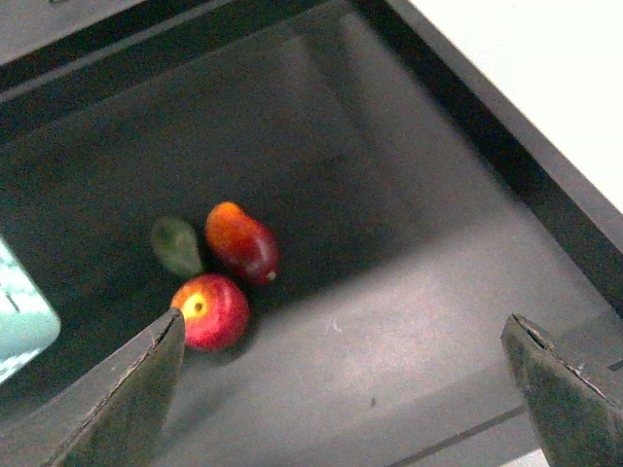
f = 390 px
- Next, the distance between the mango @ (241,241) and the spot at pixel (183,21).
- 440 millimeters.
- Guess how far the mango @ (241,241) is from the lens.
- 425 millimeters.
- I want to know how far the spot at pixel (274,351) is from the camera.
- 412 millimeters.
- From where this photo was taken, how far away is the spot at pixel (71,398)?
- 67 millimeters.
- What is the depth value of the spot at pixel (128,154)?
- 602 millimeters.
- Distance of the spot at pixel (33,209) from the lens?
- 585 millimeters.
